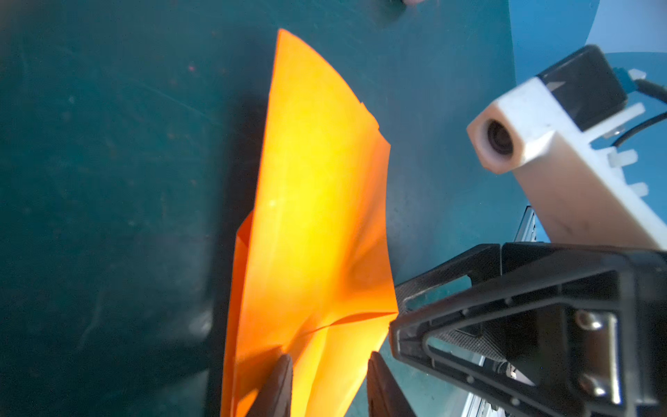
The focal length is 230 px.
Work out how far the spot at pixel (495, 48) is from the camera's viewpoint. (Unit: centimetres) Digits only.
31.1

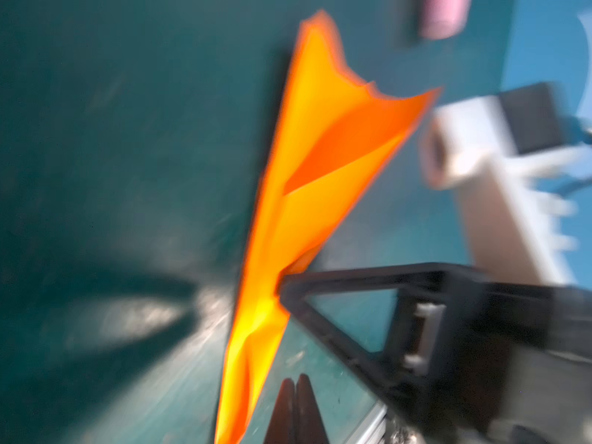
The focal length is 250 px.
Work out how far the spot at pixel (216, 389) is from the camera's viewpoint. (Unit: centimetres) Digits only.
11.4

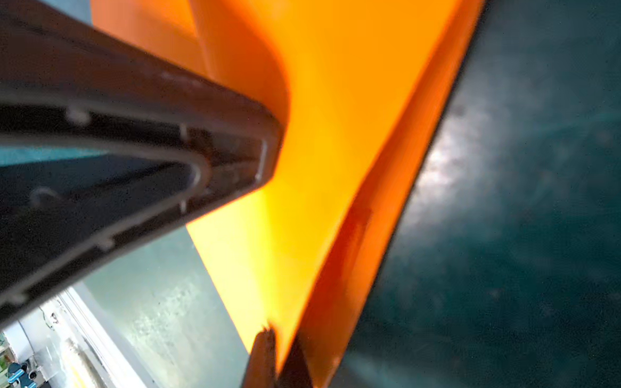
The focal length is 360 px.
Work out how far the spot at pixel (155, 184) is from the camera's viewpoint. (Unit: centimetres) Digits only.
5.9

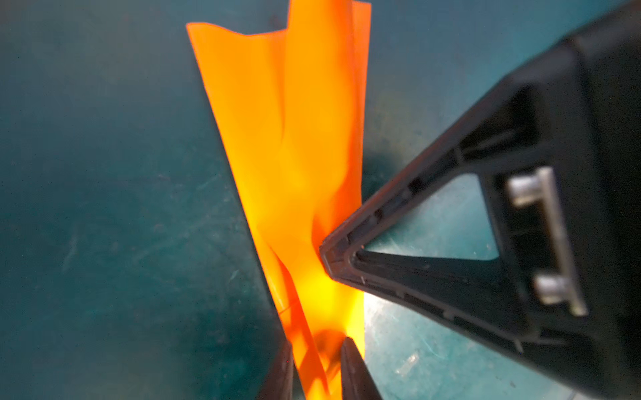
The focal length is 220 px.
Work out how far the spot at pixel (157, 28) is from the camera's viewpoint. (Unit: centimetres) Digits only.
8.3

